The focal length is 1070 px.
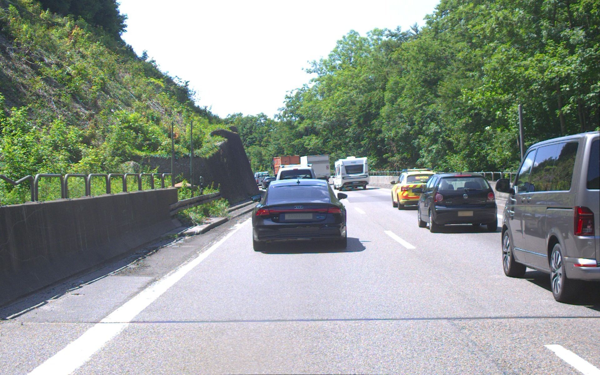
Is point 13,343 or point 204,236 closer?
point 13,343

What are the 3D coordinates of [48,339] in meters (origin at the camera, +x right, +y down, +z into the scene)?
(-2.33, 1.45, 10.01)

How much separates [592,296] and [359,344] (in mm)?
3085

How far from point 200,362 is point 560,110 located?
44592 millimetres

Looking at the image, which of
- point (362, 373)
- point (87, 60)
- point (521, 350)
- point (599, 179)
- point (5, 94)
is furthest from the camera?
point (87, 60)

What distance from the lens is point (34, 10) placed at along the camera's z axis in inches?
2406

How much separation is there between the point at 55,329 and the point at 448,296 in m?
5.04

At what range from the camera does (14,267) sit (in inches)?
517

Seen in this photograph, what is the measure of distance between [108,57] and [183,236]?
128 ft

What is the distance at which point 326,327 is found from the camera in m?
10.7

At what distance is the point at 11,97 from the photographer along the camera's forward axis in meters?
39.1

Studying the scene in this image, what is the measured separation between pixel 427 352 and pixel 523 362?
88 centimetres

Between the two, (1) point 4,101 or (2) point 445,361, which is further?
(1) point 4,101

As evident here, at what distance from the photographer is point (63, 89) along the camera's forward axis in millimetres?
48538

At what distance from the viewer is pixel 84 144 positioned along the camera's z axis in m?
41.1

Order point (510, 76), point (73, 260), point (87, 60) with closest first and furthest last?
point (73, 260) < point (510, 76) < point (87, 60)

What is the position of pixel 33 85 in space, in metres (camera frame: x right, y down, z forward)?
(-11.48, -4.24, 46.55)

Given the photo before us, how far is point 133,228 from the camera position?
2167 centimetres

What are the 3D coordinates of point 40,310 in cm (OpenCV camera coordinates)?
(-295, 145, 1227)

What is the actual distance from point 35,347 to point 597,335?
5.25 m

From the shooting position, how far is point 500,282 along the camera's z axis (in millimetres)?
14907

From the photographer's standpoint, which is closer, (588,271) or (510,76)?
(588,271)

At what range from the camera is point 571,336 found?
10039mm
